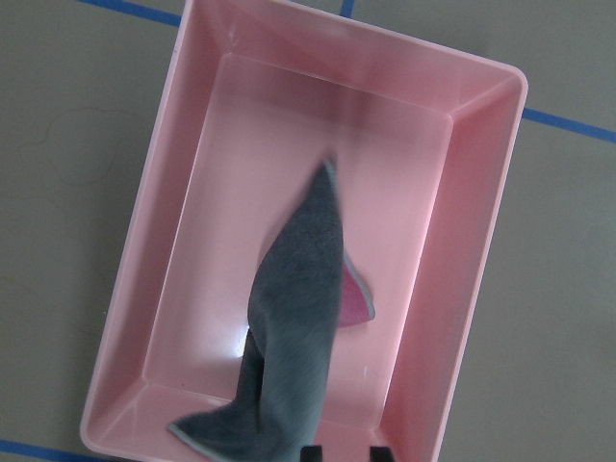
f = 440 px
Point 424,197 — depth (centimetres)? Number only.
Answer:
41
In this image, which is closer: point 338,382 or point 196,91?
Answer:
point 196,91
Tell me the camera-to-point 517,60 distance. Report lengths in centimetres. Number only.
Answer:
42
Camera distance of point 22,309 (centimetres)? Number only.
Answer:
39
